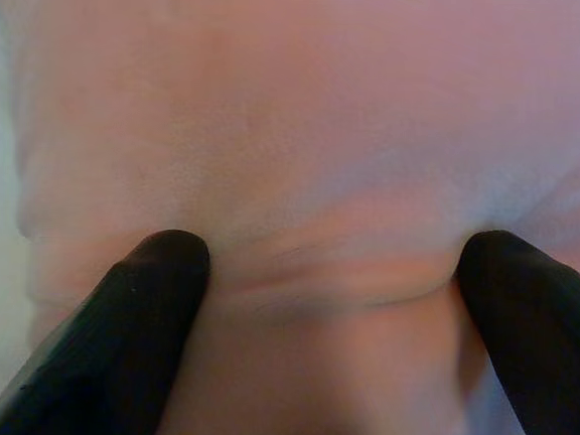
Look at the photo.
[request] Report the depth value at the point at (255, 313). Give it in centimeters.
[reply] approximately 9.2 centimeters
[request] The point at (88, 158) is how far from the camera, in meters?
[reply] approximately 0.104 meters
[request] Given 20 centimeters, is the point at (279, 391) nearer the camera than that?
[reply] yep
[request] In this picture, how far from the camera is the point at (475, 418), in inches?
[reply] approximately 3.3 inches
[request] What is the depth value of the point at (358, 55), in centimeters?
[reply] approximately 8.6 centimeters
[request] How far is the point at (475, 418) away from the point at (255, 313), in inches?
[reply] approximately 2.0 inches
